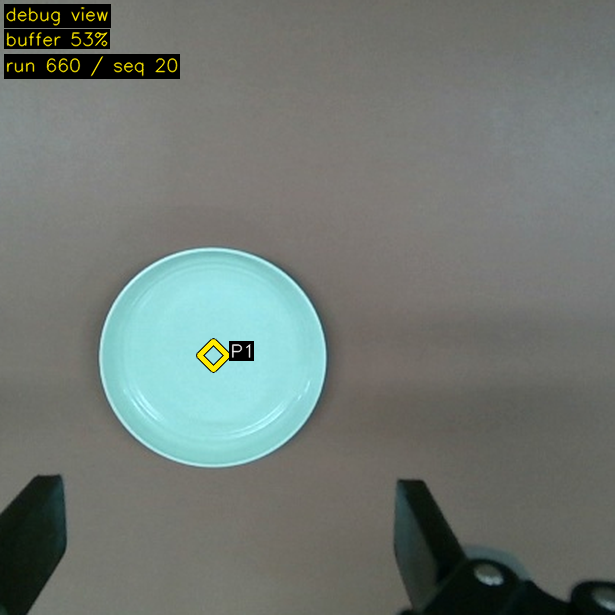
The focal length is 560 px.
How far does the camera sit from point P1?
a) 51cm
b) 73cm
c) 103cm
a) 51cm
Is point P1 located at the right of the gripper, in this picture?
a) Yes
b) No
b) No
